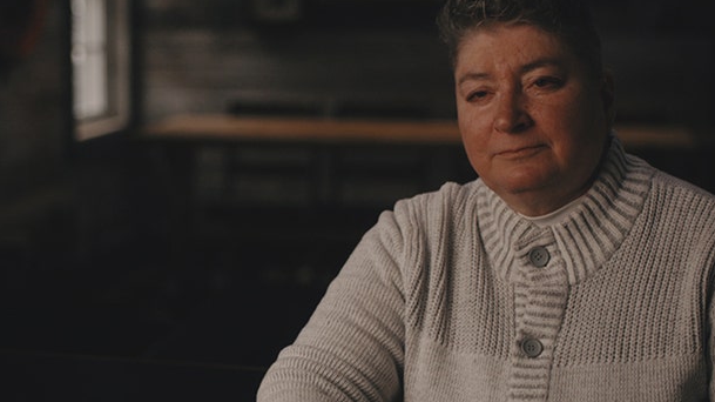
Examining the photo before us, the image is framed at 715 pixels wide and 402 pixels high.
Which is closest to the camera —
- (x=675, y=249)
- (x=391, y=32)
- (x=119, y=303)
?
(x=675, y=249)

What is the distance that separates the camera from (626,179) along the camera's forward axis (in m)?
1.65

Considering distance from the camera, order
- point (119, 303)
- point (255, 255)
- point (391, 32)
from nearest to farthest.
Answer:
point (119, 303), point (255, 255), point (391, 32)

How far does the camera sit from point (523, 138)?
1577 mm

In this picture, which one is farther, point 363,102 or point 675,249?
point 363,102

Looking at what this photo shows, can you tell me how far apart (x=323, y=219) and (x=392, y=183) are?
1.95m

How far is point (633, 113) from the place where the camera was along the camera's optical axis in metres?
6.32

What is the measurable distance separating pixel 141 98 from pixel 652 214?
21.5 ft

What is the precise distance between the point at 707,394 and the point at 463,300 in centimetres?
31

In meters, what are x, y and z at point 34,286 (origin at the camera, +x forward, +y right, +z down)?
(4.47, -1.17, 0.31)

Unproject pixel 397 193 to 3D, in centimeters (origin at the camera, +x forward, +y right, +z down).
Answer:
(772, 24, -5)

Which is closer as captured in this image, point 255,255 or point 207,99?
point 255,255

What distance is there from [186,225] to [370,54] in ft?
7.04

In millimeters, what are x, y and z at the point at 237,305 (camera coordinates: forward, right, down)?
(2835, -271, 235)

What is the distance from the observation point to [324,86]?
7805 mm

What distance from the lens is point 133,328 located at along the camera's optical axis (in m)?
3.69

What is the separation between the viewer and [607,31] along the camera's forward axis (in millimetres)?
7570

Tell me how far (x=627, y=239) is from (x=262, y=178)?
6.40 m

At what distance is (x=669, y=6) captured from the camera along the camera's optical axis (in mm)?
7549

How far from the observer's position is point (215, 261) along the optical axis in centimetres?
636

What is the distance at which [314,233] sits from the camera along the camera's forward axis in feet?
18.9

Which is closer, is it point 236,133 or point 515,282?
point 515,282

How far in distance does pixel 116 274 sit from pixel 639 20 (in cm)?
340
